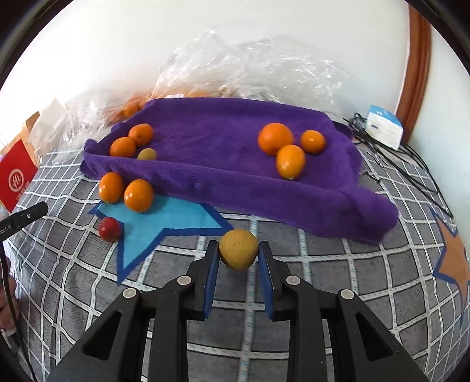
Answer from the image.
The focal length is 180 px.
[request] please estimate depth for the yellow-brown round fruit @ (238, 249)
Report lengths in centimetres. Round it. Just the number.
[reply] 11
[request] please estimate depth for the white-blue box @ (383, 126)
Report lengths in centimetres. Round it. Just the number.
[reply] 27
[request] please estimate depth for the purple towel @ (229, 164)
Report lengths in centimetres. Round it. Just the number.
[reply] 21
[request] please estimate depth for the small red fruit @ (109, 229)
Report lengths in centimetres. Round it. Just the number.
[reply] 13
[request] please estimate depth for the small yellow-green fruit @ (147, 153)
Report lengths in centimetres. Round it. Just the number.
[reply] 20
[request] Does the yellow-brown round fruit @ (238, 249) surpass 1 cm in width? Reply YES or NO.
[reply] YES.
